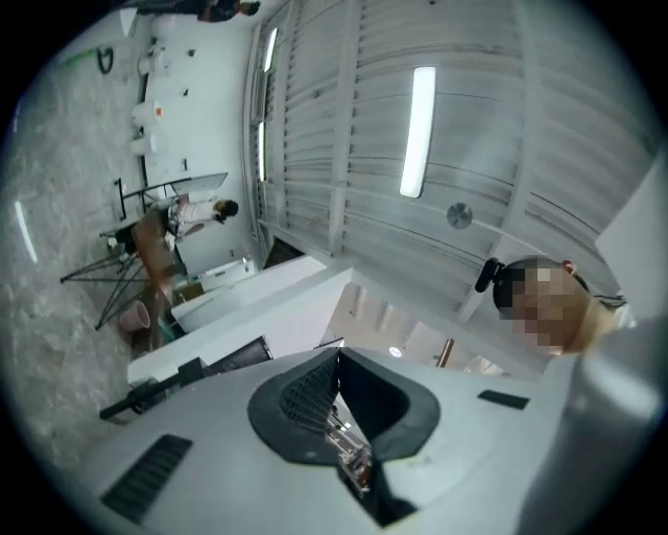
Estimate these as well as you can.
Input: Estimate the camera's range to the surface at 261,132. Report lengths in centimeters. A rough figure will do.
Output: 257
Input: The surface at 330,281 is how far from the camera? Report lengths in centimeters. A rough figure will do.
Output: 195
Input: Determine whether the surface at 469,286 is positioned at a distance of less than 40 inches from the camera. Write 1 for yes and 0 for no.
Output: 0
